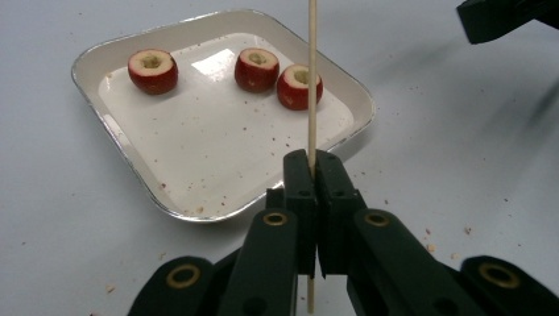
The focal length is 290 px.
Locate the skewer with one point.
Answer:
[313, 79]

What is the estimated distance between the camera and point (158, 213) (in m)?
0.14

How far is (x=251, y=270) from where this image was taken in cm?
5.4

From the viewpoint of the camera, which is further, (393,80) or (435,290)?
(393,80)

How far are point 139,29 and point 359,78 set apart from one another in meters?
0.18

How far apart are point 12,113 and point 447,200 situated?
263mm

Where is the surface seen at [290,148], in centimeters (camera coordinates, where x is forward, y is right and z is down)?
(17.6, 0.7, -0.6)

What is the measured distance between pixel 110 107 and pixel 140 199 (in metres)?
0.07

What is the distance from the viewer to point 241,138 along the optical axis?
175mm

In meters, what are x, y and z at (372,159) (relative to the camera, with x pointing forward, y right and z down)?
(0.184, 0.059, 0.001)

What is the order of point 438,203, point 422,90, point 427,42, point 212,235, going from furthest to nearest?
1. point 427,42
2. point 422,90
3. point 438,203
4. point 212,235

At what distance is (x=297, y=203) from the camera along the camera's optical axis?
0.08 metres

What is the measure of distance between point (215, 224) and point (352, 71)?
0.556 ft

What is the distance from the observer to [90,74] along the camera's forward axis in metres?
0.18

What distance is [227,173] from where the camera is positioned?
0.16 m

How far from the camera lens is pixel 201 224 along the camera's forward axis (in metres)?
0.14

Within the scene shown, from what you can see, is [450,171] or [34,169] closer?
[34,169]

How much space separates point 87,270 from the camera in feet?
0.40
